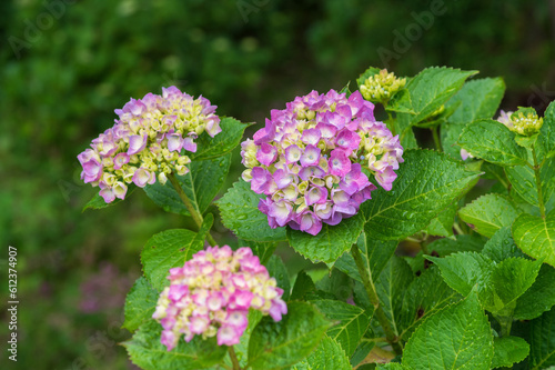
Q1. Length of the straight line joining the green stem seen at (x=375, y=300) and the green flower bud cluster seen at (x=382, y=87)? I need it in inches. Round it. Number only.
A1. 8

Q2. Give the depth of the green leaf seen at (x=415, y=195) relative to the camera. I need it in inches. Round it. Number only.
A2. 30

